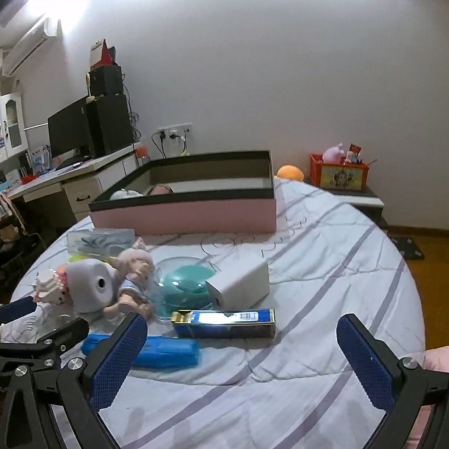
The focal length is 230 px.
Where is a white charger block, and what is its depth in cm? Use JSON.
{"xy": [241, 284], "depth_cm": 17.4}
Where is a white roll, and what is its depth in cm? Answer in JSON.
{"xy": [90, 284], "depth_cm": 16.7}
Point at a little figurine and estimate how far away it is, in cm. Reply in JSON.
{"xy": [133, 265], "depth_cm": 19.5}
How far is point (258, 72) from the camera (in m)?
1.021
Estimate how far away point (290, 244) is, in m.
0.261
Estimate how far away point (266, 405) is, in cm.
11.9
